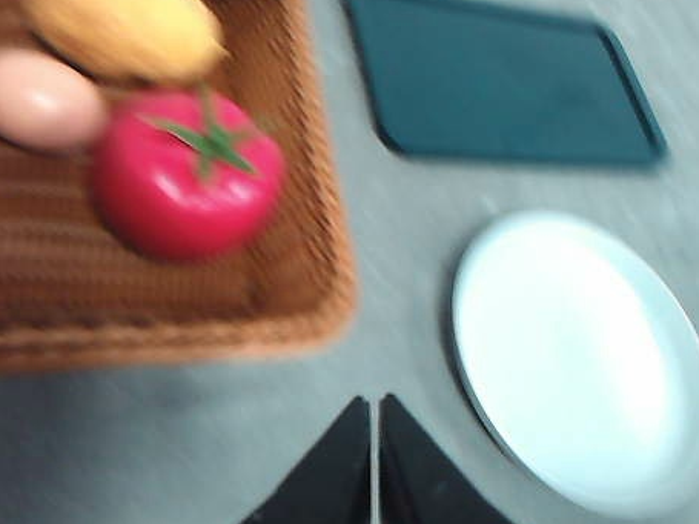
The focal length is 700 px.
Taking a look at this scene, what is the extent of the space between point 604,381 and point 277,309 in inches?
8.70

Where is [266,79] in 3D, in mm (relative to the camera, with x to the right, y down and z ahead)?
(-46, -102, 390)

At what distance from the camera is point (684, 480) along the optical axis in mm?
407

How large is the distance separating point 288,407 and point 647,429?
0.757ft

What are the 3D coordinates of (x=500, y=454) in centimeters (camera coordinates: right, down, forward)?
(8.3, 10.6, 38.4)

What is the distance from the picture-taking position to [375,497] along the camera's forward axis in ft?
1.12

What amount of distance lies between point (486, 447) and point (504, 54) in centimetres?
32.0

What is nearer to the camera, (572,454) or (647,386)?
(572,454)

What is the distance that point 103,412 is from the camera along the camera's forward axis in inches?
12.40

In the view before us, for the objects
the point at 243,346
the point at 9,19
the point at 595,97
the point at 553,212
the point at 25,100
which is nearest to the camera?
the point at 243,346

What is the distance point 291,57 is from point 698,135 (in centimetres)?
41.3

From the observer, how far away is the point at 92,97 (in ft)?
1.10

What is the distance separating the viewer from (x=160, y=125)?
0.983 ft

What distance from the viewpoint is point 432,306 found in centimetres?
41.2

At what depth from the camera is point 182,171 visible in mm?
294

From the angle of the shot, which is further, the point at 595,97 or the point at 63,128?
the point at 595,97

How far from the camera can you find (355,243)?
1.348 feet

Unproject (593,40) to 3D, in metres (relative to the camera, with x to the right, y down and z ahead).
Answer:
(0.217, -0.197, 0.612)

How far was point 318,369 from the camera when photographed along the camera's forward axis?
1.197 feet

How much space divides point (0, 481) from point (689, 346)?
40.5cm

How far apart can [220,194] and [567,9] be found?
0.45 metres

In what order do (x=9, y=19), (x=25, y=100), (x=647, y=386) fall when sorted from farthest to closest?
(x=647, y=386) > (x=9, y=19) > (x=25, y=100)

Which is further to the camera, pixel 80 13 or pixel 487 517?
pixel 80 13
